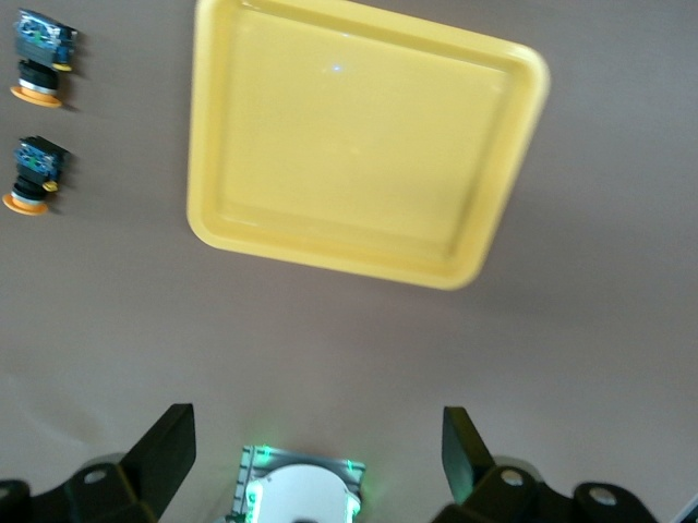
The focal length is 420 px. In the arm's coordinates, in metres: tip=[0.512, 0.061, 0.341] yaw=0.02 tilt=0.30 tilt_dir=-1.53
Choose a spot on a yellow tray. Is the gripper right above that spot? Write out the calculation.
Yellow tray: at (362, 133)
Where the gripper would land: (335, 192)
Offset right in the image ≈ 0.030 m
Offset up in the image ≈ 0.064 m
Image right, in the arm's axes = (cos(yaw), sin(yaw)) = (cos(0.02), sin(0.02)) = (1.000, 0.020)
Image up, in the arm's axes = (-sin(yaw), cos(yaw)) = (-0.020, 1.000)
Move = offset right × image right + offset up × image up = 0.030 × (1.000, 0.020) + 0.064 × (-0.020, 1.000) = (0.029, 0.065) m
Goal = tip + move = (0.512, 0.061) + (0.029, 0.065) = (0.541, 0.126) m
Length of the move = √(0.029² + 0.065²) = 0.071 m
Lined up (within 0.02 m)? 0.071 ≥ 0.02, so no
